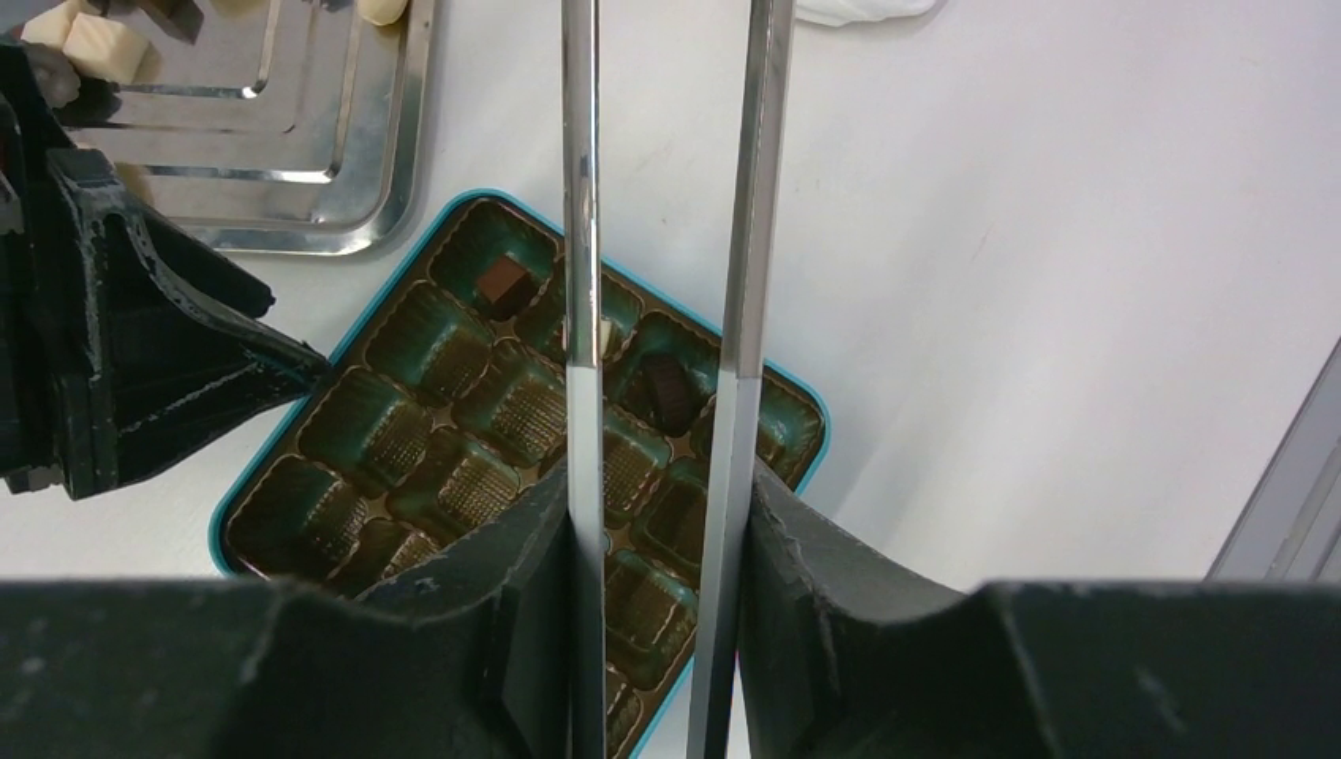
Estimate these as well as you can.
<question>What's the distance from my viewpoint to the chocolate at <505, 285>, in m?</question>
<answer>0.29 metres.</answer>
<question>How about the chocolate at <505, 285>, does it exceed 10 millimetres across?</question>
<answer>Yes.</answer>
